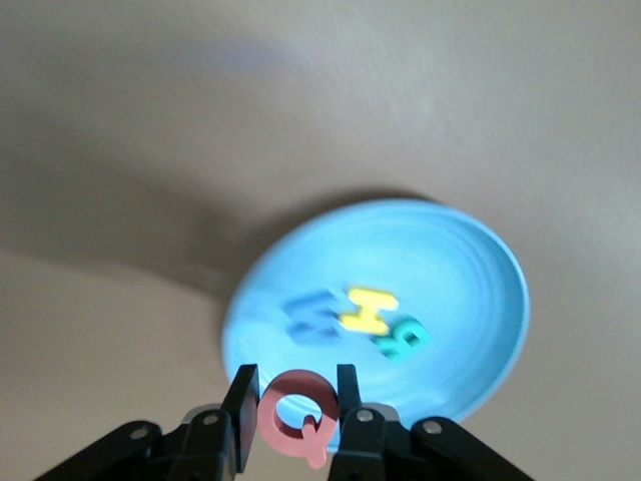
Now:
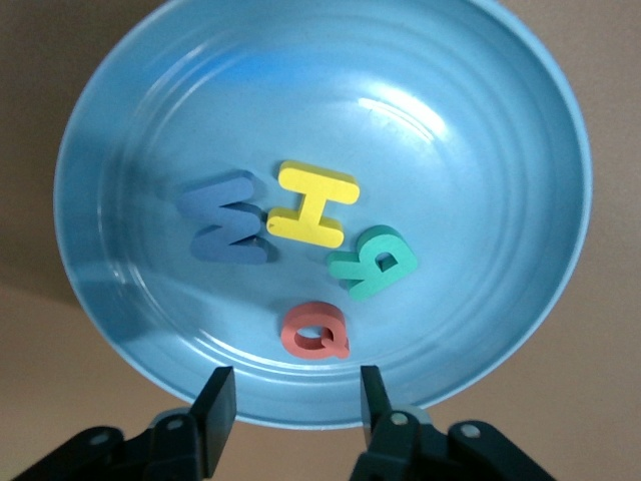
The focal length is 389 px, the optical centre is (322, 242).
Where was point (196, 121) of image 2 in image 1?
[305, 267]
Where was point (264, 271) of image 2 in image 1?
[334, 347]
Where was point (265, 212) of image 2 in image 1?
[339, 314]
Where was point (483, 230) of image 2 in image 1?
[470, 317]
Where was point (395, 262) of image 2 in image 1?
[416, 338]
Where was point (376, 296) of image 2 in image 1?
[403, 359]
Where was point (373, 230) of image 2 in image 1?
[403, 321]
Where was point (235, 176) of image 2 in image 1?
[324, 295]
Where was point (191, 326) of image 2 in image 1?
hidden
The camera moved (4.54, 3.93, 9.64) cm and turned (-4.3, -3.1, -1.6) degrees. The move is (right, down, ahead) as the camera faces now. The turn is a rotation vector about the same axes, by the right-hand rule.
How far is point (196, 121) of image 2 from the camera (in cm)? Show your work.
Same point in image 1: (305, 267)
Lens distortion: small
Without the rotation = (305, 267) rotated by (4.3, 3.1, 1.6) degrees = (326, 238)
Parallax in x = 326 - 196 = 130 px
Pixels from centre = 326 - 322 = 4 px
Depth = (focal length * move right - pixels from centre * move ahead) / parallax = (389 * 4.54 - 4 * 9.64) / 130 = (1766.06 - 38.56) / 130 = 1727.5 / 130 = 13.3 cm
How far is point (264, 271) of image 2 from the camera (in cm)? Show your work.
Same point in image 1: (334, 347)
Lens distortion: small
Without the rotation = (334, 347) rotated by (4.3, 3.1, 1.6) degrees = (352, 317)
Parallax in x = 352 - 264 = 88 px
Pixels from centre = 352 - 322 = 30 px
Depth = (focal length * move right - pixels from centre * move ahead) / parallax = (389 * 4.54 - 30 * 9.64) / 88 = (1766.06 - 289.2) / 88 = 1476.86 / 88 = 16.8 cm
